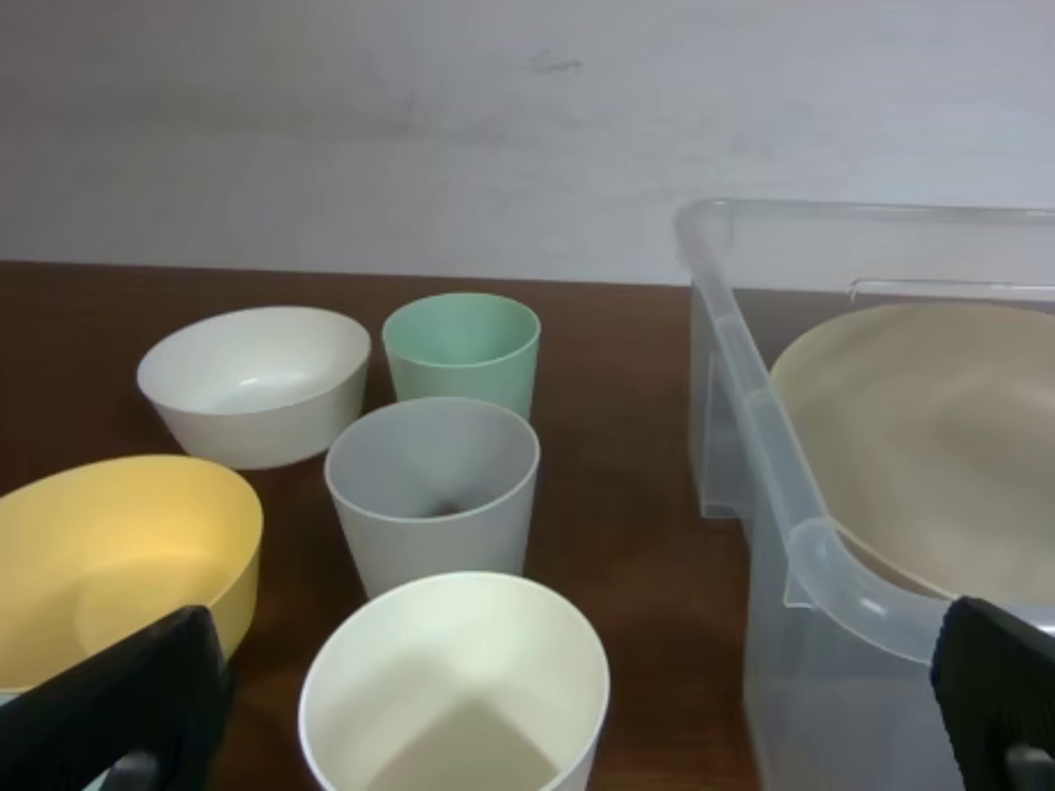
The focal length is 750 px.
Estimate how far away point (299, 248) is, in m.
0.631
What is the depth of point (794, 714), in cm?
20.7
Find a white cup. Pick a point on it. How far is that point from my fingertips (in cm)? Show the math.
Where the fingertips would meet: pixel (583, 643), depth ~ 9.5 cm
White cup: pixel (457, 677), depth ~ 23.2 cm
Forward = object depth - fingertip depth = 23.2 - 9.5 = 13.7 cm
Right of the fingertips ~ -4.1 cm
Down from the fingertips ~ 5.9 cm
Total distance = sqrt(forward**2 + right**2 + down**2) = sqrt(13.7**2 + (-4.1)**2 + 5.9**2) = 15.5 cm
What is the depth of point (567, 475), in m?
0.405
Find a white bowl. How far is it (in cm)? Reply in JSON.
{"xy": [253, 377], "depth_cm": 45.1}
